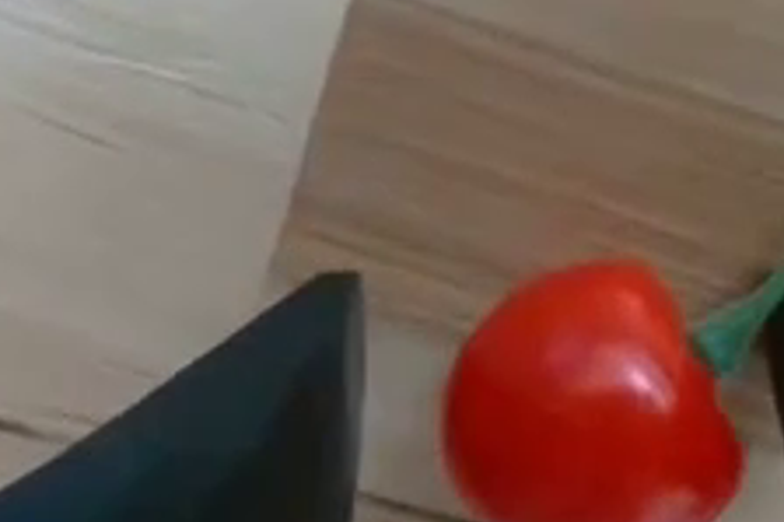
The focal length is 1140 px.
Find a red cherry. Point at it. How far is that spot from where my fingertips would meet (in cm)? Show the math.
Where the fingertips would meet: at (586, 320), depth ≈ 10.9 cm
Red cherry: at (589, 446), depth ≈ 9.5 cm
Forward = object depth − fingertip depth = 9.5 − 10.9 = -1.4 cm
Right of the fingertips ≈ -0.1 cm
Down from the fingertips ≈ 0.8 cm
Total distance = √(forward² + right² + down²) = √((-1.4)² + (-0.1)² + 0.8²) = 1.6 cm
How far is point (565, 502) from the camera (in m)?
0.10
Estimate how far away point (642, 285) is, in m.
0.10
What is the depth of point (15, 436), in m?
0.12
